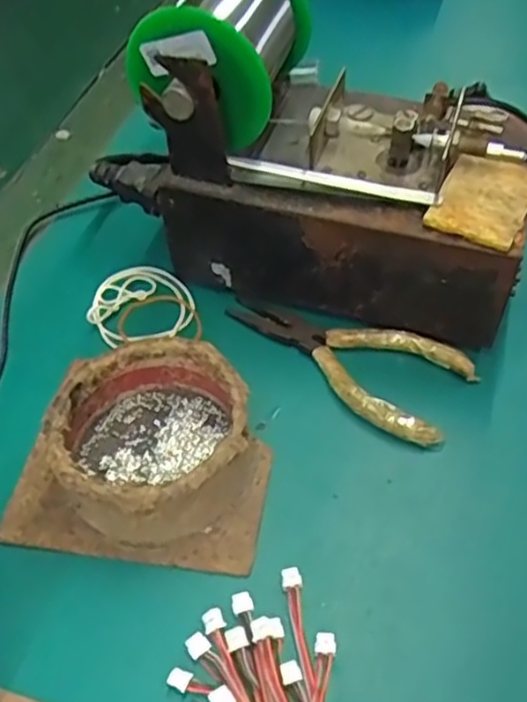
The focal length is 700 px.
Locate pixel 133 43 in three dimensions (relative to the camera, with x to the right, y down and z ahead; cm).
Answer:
(-5.8, -13.9, 32.2)

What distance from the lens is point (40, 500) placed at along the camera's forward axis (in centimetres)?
31.2

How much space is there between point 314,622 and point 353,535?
4.2 cm

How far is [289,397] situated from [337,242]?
7.9 cm

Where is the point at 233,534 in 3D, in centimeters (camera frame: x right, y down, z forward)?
(-1.3, 7.9, 29.9)

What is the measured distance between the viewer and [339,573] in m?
0.29

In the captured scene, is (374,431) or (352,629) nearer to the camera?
(352,629)

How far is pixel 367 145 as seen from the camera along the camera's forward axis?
1.174 ft

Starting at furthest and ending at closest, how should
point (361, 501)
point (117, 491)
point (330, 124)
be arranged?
1. point (330, 124)
2. point (361, 501)
3. point (117, 491)

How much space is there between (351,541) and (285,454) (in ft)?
0.17

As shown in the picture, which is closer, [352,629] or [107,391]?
[352,629]

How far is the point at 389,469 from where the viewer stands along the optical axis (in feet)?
1.05

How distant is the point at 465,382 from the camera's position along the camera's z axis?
34.7cm

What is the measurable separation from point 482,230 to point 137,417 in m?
0.18

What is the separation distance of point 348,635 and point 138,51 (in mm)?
269

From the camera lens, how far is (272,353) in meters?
0.36

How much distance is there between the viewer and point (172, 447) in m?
0.32

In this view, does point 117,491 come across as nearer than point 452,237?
Yes

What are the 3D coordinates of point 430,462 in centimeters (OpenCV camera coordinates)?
(7.9, 5.3, 32.3)

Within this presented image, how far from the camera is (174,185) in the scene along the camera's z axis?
0.34 m

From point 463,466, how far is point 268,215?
0.498ft

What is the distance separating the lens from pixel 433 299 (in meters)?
0.34

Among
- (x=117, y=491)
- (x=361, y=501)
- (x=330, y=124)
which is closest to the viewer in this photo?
(x=117, y=491)
